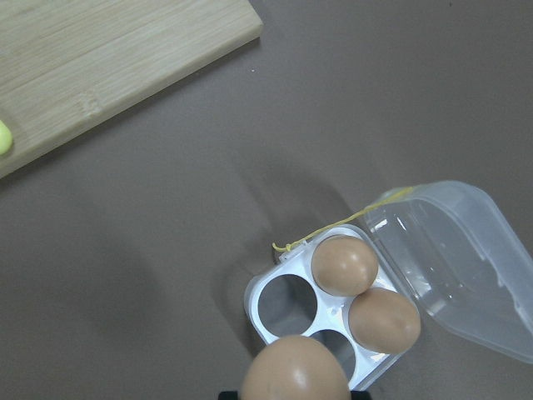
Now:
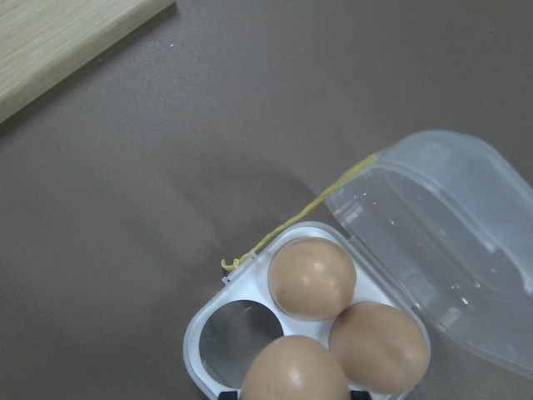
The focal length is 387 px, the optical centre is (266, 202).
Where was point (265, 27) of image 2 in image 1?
[325, 67]
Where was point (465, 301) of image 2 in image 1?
[450, 296]
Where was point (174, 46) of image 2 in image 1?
[255, 71]
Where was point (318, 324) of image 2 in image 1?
[343, 299]
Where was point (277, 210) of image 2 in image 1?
[317, 211]
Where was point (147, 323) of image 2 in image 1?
[213, 283]
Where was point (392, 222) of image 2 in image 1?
[407, 233]
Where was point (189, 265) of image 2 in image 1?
[248, 244]
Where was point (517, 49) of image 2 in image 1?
[512, 112]
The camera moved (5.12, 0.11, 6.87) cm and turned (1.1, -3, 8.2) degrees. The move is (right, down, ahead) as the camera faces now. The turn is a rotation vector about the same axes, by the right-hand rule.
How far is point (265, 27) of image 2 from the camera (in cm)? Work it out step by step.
Match in image 1: (325, 67)
Lens distortion: small
Without the rotation = (325, 67) rotated by (-1.1, 3, -8.2) degrees = (326, 66)
Disparity in x = 326 − 265 = 61 px
Pixels from centre = 326 − 266 = 60 px
Depth = (focal length × move right − pixels from centre × move ahead) / disparity = (387 × 5.12 − 60 × 6.87) / 61 = (1981.44 − 412.2) / 61 = 1569.24 / 61 = 25.7 cm
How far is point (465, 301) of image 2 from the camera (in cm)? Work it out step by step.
Match in image 1: (450, 296)
Lens distortion: small
Without the rotation = (450, 296) rotated by (-1.1, 3, -8.2) degrees = (489, 277)
Disparity in x = 489 − 465 = 24 px
Pixels from centre = 489 − 266 = 223 px
Depth = (focal length × move right − pixels from centre × move ahead) / disparity = (387 × 5.12 − 223 × 6.87) / 24 = (1981.44 − 1532.01) / 24 = 449.43 / 24 = 18.7 cm
